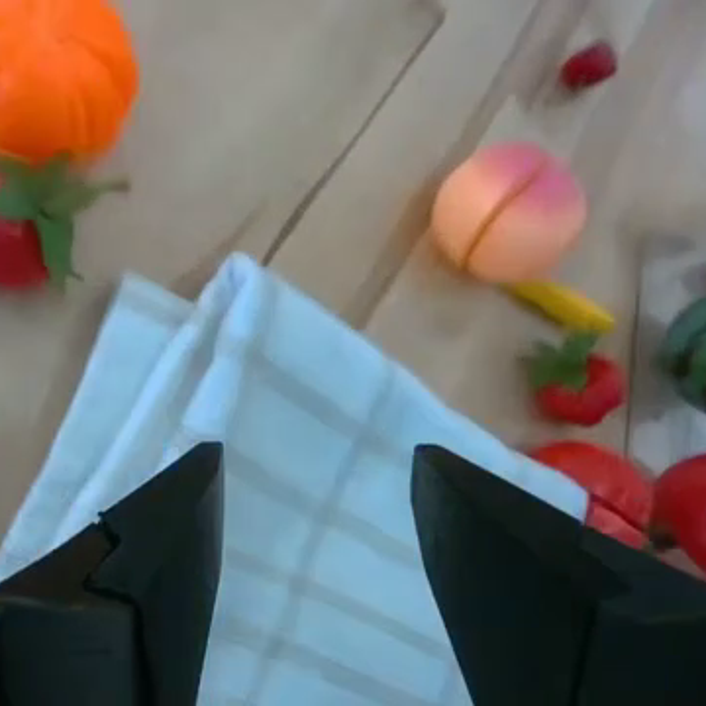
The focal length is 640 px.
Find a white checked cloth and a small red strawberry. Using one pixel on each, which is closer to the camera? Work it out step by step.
White checked cloth: at (238, 369), depth ~ 16.5 cm
Small red strawberry: at (591, 67), depth ~ 29.3 cm
Compare the depths: 16.5 < 29.3
Answer: white checked cloth
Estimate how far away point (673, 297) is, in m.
0.324
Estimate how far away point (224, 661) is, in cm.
17.1
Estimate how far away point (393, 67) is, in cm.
25.4
